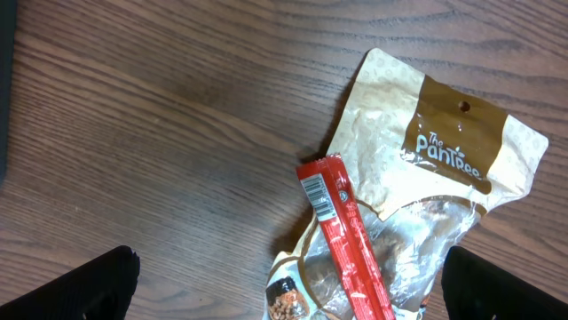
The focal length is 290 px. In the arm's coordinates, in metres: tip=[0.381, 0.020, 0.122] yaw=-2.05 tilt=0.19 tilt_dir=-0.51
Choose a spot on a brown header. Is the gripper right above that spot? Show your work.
Brown header: at (454, 130)
Where the gripper would land: (283, 161)
Gap right in the picture ~ 0.116 m
Gap up in the picture ~ 0.029 m
Picture right, in the arm's axes = (cos(yaw), sin(yaw)) = (cos(-2.05), sin(-2.05)) = (-0.461, -0.887)
Picture up, in the arm's axes = (-sin(yaw), cos(yaw)) = (0.887, -0.461)
Move = gap right * picture right + gap up * picture up = 0.116 * (-0.461, -0.887) + 0.029 * (0.887, -0.461) = (-0.028, -0.116) m
Target = tip + move = (0.381, 0.020) + (-0.028, -0.116) = (0.353, -0.096) m
Distance to move = sqrt((-0.028)**2 + (-0.116)**2) = 0.119 m
Lined up (within 0.02 m)? 0.119 >= 0.02, so no
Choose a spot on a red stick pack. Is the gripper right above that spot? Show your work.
Red stick pack: at (322, 174)
Where the gripper would land: (283, 161)
Gap right in the picture ~ 0.027 m
Gap up in the picture ~ -0.004 m
Picture right, in the arm's axes = (cos(yaw), sin(yaw)) = (cos(-2.05), sin(-2.05)) = (-0.461, -0.887)
Picture up, in the arm's axes = (-sin(yaw), cos(yaw)) = (0.887, -0.461)
Move = gap right * picture right + gap up * picture up = 0.027 * (-0.461, -0.887) + (-0.004) * (0.887, -0.461) = (-0.016, -0.022) m
Target = tip + move = (0.381, 0.020) + (-0.016, -0.022) = (0.365, -0.002) m
Distance to move = sqrt((-0.016)**2 + (-0.022)**2) = 0.027 m
Lined up (within 0.02 m)? 0.027 >= 0.02, so no
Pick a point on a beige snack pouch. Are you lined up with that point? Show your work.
Beige snack pouch: at (440, 155)
Where the gripper would land: (283, 161)
Gap right in the picture ~ 0.105 m
Gap up in the picture ~ 0.013 m
Picture right, in the arm's axes = (cos(yaw), sin(yaw)) = (cos(-2.05), sin(-2.05)) = (-0.461, -0.887)
Picture up, in the arm's axes = (-sin(yaw), cos(yaw)) = (0.887, -0.461)
Move = gap right * picture right + gap up * picture up = 0.105 * (-0.461, -0.887) + 0.013 * (0.887, -0.461) = (-0.037, -0.099) m
Target = tip + move = (0.381, 0.020) + (-0.037, -0.099) = (0.344, -0.079) m
Distance to move = sqrt((-0.037)**2 + (-0.099)**2) = 0.106 m
Lined up (within 0.02 m)? 0.106 >= 0.02, so no
